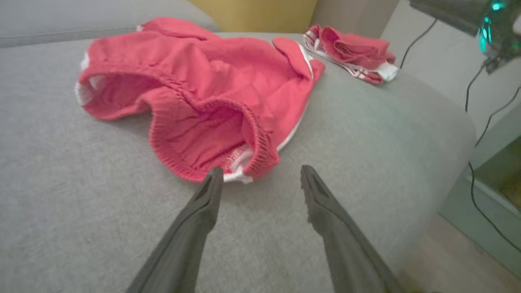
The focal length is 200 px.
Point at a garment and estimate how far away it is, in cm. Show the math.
Location: (203, 93)
Endpoints: (77, 81), (300, 121)
Size in the image = √((300 - 77)² + (121 - 81)²) = 227 px
Physical size ≈ 18.0 cm
Depth = focal length × physical size / size in the image = 200 × 18.0 / 227 = 15.9 cm
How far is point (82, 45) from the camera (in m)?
0.26
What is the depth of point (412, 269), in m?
0.53
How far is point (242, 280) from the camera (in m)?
0.12
